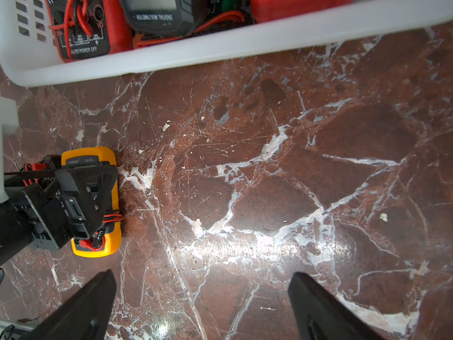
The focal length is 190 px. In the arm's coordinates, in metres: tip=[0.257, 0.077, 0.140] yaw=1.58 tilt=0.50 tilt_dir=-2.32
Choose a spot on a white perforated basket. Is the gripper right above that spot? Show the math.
White perforated basket: pixel (289, 30)
Spot straight below the gripper: (245, 203)
Offset right in the picture ≈ 0.033 m
Offset up in the picture ≈ 0.116 m
Picture right, in the arm's axes = (cos(yaw), sin(yaw)) = (cos(1.58), sin(1.58)) = (-0.009, 1.000)
Picture up, in the arm's axes = (-sin(yaw), cos(yaw)) = (-1.000, -0.009)
Move = offset right × picture right + offset up × picture up = 0.033 × (-0.009, 1.000) + 0.116 × (-1.000, -0.009) = (-0.116, 0.032) m
Goal = tip + move = (0.257, 0.077) + (-0.116, 0.032) = (0.141, 0.109) m
Length of the move = √((-0.116)² + 0.032²) = 0.120 m
Lined up (within 0.02 m)? 0.120 ≥ 0.02, so no
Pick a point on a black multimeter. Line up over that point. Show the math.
Black multimeter: pixel (160, 18)
Spot straight below the gripper: (245, 203)
Offset right in the picture ≈ -0.050 m
Offset up in the picture ≈ 0.143 m
Picture right, in the arm's axes = (cos(yaw), sin(yaw)) = (cos(1.58), sin(1.58)) = (-0.009, 1.000)
Picture up, in the arm's axes = (-sin(yaw), cos(yaw)) = (-1.000, -0.009)
Move = offset right × picture right + offset up × picture up = -0.050 × (-0.009, 1.000) + 0.143 × (-1.000, -0.009) = (-0.143, -0.051) m
Goal = tip + move = (0.257, 0.077) + (-0.143, -0.051) = (0.114, 0.026) m
Length of the move = √((-0.143)² + (-0.051)²) = 0.152 m
Already lined up (within 0.02 m)? 0.152 ≥ 0.02, so no
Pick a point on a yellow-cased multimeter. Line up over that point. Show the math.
Yellow-cased multimeter: pixel (100, 155)
Spot straight below the gripper: (245, 203)
Offset right in the picture ≈ -0.188 m
Offset up in the picture ≈ 0.049 m
Picture right, in the arm's axes = (cos(yaw), sin(yaw)) = (cos(1.58), sin(1.58)) = (-0.009, 1.000)
Picture up, in the arm's axes = (-sin(yaw), cos(yaw)) = (-1.000, -0.009)
Move = offset right × picture right + offset up × picture up = -0.188 × (-0.009, 1.000) + 0.049 × (-1.000, -0.009) = (-0.047, -0.188) m
Goal = tip + move = (0.257, 0.077) + (-0.047, -0.188) = (0.210, -0.111) m
Length of the move = √((-0.047)² + (-0.188)²) = 0.194 m
Already lined up (within 0.02 m)? 0.194 ≥ 0.02, so no
